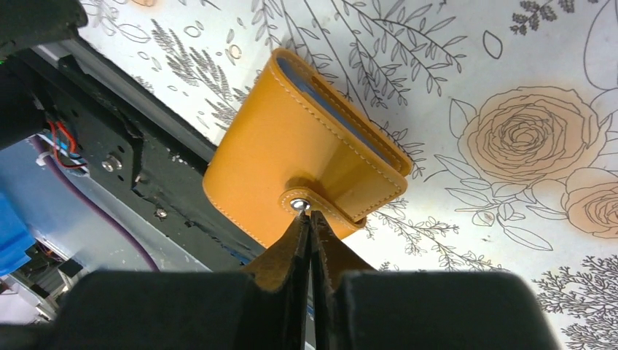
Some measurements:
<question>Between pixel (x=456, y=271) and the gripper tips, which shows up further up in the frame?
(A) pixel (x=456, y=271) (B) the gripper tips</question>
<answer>(B) the gripper tips</answer>
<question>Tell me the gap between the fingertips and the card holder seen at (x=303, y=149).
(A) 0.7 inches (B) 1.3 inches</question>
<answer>(B) 1.3 inches</answer>
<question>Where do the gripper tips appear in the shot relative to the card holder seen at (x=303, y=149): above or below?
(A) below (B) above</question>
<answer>(A) below</answer>
